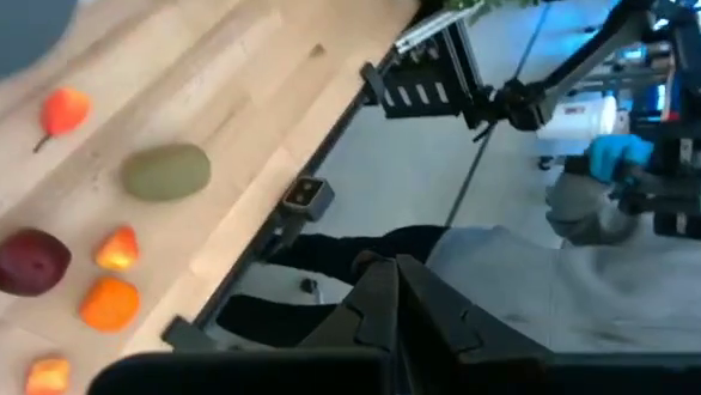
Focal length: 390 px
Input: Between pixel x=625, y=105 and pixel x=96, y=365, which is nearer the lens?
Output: Pixel x=96, y=365
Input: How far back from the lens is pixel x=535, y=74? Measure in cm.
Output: 368.6 cm
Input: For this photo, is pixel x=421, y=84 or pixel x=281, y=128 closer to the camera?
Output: Pixel x=281, y=128
